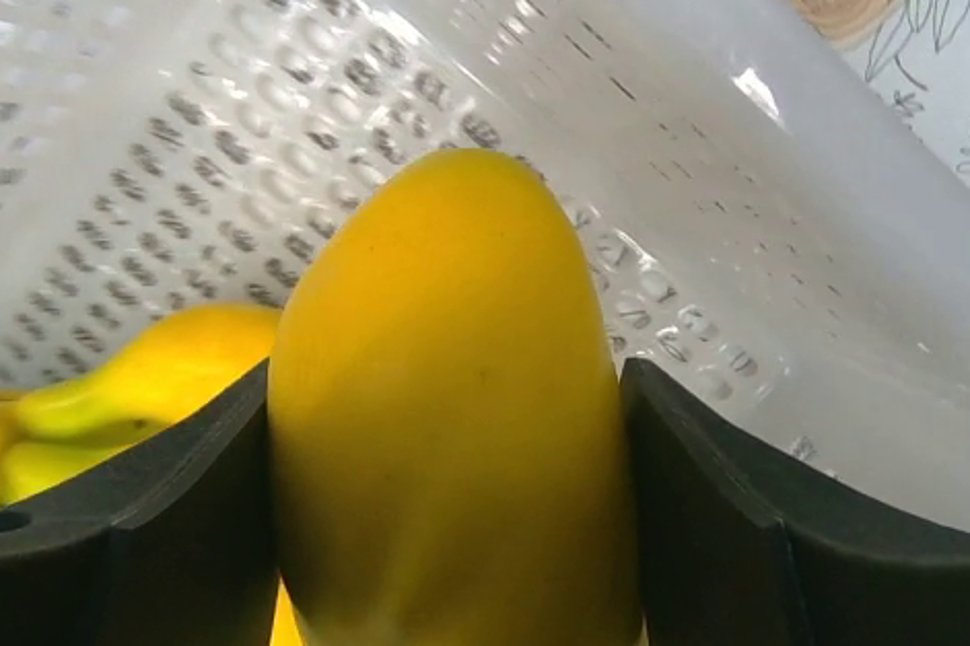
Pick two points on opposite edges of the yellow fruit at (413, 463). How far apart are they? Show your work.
Actual size ≈ 5.0 cm
Opposite edges: (274, 477), (624, 444)
Size in pixels = √((624 − 274)² + (477 − 444)²) = 352 px
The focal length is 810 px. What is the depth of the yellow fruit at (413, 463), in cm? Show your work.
Distance from the camera = focal length × actual size / size in pixels = 810 × 5.0 / 352 = 11.5 cm
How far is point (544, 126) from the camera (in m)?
0.205
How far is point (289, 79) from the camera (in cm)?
21.4
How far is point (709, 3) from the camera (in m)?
0.104
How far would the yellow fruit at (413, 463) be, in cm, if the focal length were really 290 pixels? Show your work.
Distance from the camera = focal length × actual size / size in pixels = 290 × 5.0 / 352 = 4.1 cm
